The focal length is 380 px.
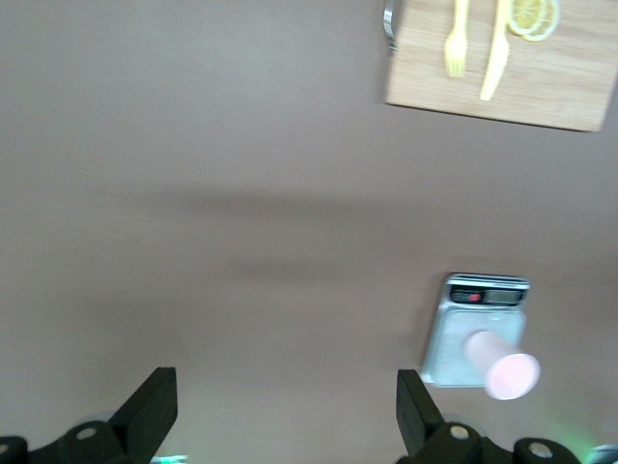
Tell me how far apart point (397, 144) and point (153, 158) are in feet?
1.088

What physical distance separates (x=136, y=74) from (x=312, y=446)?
25.83 inches

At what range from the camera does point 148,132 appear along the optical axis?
1.559 feet

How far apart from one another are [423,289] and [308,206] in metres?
0.237

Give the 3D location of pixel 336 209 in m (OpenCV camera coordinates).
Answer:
(0.036, -0.039, 0.544)

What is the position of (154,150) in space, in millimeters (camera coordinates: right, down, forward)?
(-203, -111, 483)

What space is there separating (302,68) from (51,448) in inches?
18.42

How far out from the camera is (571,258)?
0.632 meters

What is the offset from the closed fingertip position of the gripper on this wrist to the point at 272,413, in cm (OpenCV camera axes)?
(-5.7, 24.2, 47.6)

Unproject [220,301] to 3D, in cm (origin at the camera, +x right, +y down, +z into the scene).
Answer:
(-13.7, 9.7, 56.1)

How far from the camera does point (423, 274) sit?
23.56 inches

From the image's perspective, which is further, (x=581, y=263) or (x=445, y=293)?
(x=581, y=263)

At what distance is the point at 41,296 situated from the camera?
519 mm

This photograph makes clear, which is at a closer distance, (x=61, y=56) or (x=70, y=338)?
(x=61, y=56)

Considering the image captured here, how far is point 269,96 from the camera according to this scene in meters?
0.484

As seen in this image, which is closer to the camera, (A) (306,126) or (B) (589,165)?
(A) (306,126)

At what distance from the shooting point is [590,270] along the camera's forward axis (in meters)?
0.645

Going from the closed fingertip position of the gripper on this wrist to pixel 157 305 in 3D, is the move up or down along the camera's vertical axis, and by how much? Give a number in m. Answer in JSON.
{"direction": "down", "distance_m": 0.040}

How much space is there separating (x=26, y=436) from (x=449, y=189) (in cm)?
75.9

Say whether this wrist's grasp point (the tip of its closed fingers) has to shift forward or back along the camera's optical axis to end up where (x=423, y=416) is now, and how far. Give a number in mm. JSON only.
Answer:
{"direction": "back", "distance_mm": 49}

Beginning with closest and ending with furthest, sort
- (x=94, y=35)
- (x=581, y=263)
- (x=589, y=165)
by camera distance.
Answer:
(x=94, y=35)
(x=589, y=165)
(x=581, y=263)

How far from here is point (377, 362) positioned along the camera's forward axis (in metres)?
0.639

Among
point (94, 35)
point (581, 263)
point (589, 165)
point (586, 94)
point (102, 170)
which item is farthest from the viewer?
point (581, 263)

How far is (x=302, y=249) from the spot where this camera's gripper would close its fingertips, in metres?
0.394

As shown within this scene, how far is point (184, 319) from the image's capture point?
562 mm

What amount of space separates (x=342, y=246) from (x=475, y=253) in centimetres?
22.2

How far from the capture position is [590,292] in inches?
25.97
